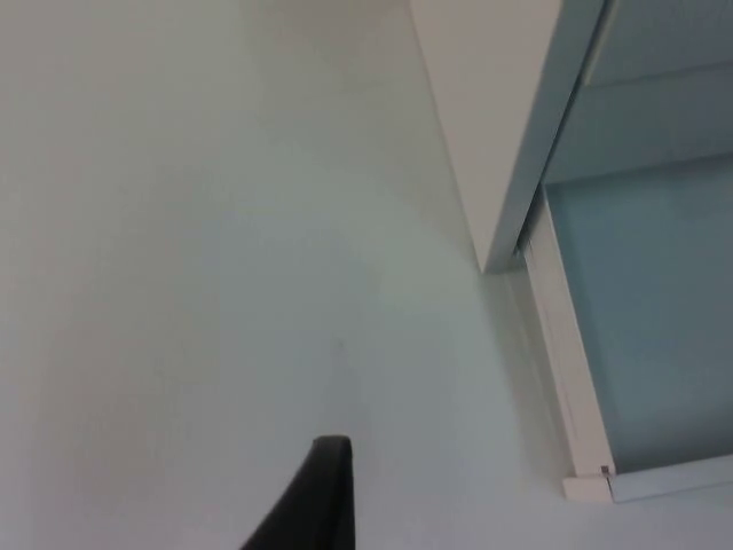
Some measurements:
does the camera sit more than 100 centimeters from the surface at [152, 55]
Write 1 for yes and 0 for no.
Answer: 0
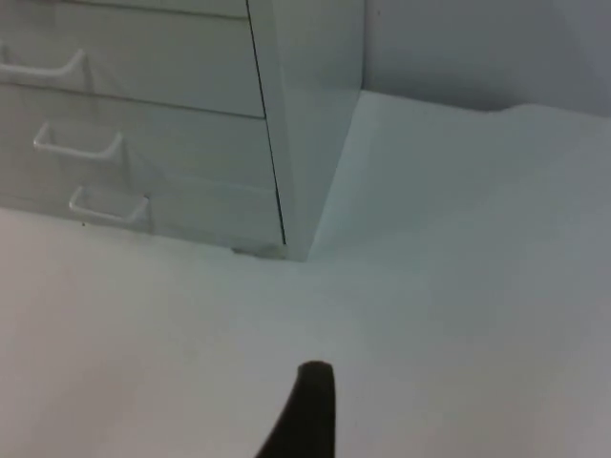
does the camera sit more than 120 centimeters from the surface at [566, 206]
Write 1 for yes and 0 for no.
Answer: 0
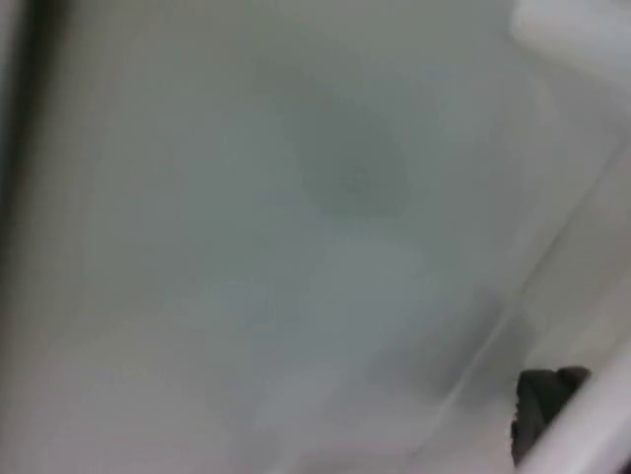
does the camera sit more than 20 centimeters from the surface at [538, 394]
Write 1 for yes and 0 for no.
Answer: 0
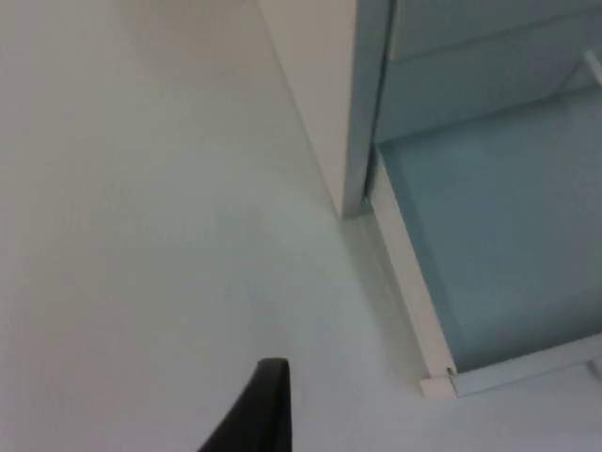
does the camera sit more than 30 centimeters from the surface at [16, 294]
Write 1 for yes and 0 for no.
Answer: 1
